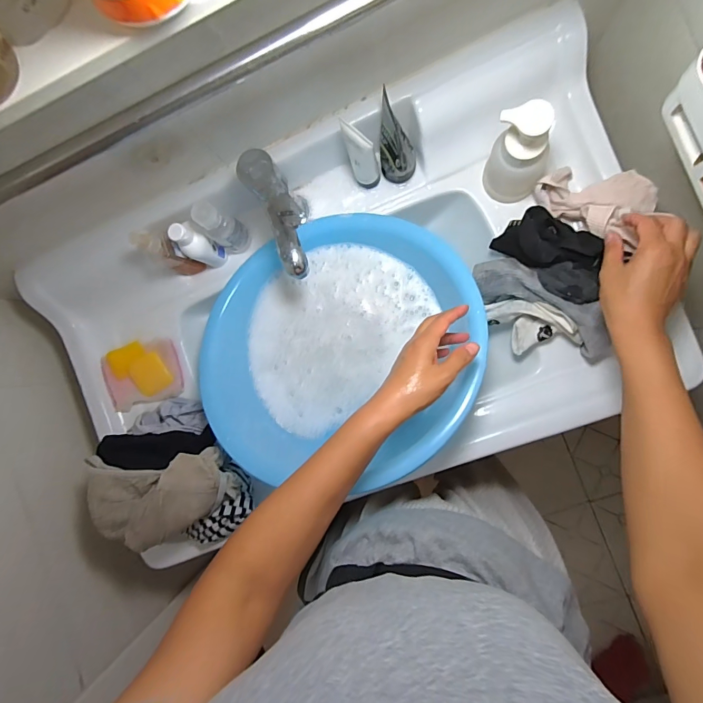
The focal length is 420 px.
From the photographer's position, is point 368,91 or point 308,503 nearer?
point 308,503

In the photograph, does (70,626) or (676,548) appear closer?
(676,548)

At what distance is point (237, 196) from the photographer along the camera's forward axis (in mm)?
573

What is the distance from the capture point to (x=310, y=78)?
1.585 feet

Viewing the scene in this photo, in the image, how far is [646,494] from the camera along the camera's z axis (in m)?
0.352

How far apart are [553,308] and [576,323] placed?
33 millimetres

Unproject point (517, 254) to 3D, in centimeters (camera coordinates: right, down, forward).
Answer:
(21.6, -12.6, 54.2)

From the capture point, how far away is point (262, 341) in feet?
2.060

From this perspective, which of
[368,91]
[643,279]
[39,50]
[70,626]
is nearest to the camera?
[39,50]

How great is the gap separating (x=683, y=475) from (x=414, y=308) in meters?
0.353

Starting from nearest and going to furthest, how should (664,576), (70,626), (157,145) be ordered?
(664,576) → (157,145) → (70,626)

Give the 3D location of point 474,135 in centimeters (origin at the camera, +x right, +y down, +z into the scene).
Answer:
(16.5, -29.0, 56.0)

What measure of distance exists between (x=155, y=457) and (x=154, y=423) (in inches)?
2.75

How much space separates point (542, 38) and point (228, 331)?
0.540 metres

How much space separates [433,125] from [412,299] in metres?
0.231

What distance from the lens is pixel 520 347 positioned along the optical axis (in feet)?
1.839

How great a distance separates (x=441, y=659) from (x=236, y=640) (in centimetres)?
16.7

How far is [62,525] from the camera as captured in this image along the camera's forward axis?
61.5cm

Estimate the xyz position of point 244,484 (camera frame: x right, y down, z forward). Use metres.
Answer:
(-0.155, 0.193, 0.605)

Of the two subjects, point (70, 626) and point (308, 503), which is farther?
point (70, 626)

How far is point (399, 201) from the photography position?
23.25 inches

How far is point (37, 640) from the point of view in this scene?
55.2 centimetres

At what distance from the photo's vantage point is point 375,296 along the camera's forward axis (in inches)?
23.92
